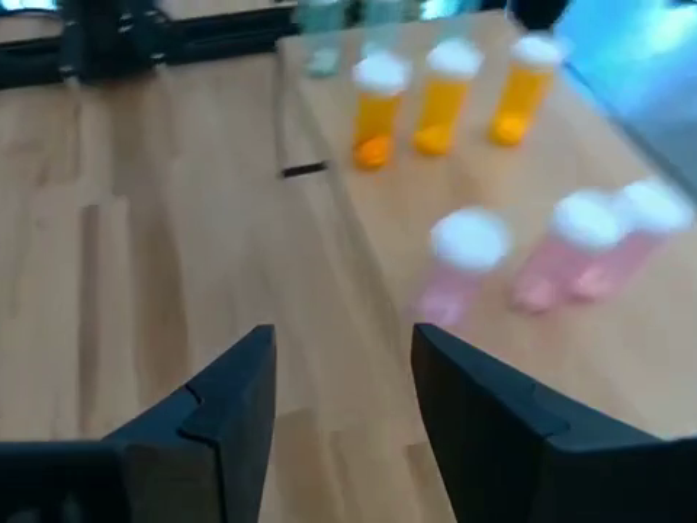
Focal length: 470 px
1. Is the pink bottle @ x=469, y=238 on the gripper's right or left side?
The pink bottle @ x=469, y=238? right.
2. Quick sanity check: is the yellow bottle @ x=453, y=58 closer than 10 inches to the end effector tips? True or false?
true
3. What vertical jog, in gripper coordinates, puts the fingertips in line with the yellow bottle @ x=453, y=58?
It's 2.7 inches up.
